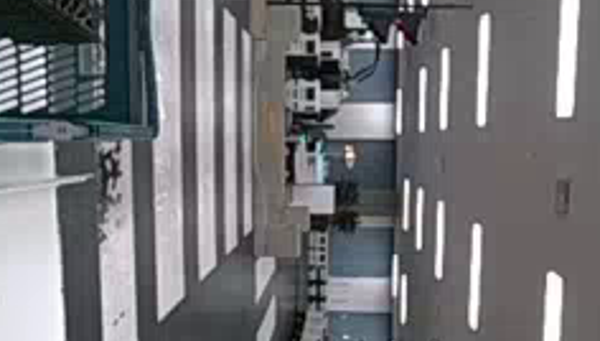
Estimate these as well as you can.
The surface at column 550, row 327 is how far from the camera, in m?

4.091 m

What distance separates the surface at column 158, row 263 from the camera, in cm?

323.1 cm

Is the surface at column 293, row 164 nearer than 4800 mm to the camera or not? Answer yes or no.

No

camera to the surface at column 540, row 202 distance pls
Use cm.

449.6 cm

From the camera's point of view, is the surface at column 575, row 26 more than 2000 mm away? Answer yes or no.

Yes

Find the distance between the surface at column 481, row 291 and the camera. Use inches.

243.0 in

